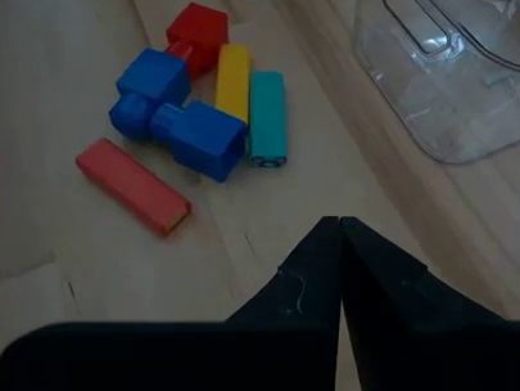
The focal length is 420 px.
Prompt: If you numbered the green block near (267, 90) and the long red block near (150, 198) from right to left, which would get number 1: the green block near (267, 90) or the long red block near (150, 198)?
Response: The green block

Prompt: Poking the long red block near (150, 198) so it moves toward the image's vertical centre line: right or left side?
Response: Left

